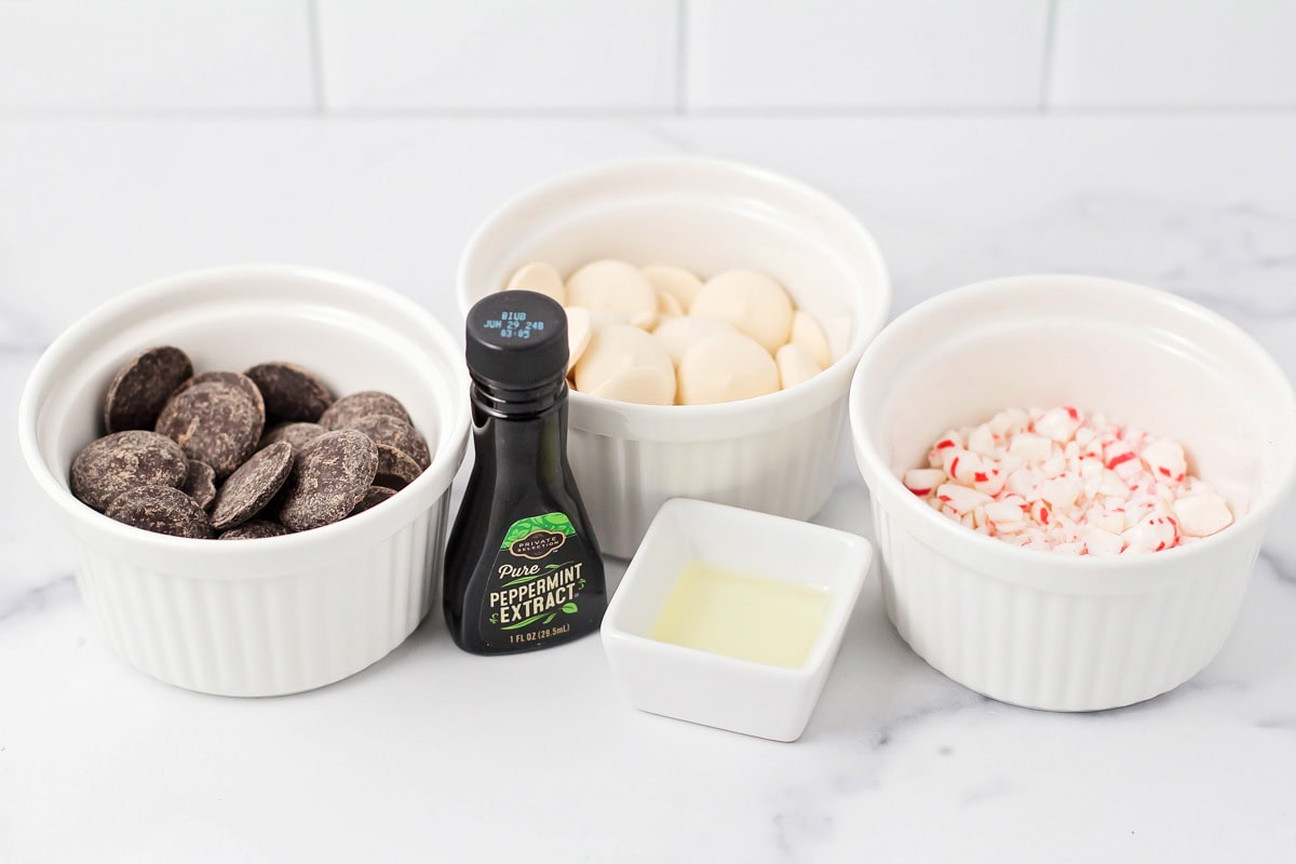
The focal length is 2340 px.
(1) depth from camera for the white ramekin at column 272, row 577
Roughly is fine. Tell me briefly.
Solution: Roughly 20 inches from the viewpoint.
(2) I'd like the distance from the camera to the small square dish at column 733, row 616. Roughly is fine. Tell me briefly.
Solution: Close to 22 inches.
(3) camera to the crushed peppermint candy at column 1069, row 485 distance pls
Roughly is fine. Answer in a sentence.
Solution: That's 22 inches.
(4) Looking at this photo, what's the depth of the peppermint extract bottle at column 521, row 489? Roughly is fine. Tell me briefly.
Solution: About 21 inches.
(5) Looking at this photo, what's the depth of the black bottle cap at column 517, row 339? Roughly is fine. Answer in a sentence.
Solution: That's 20 inches.
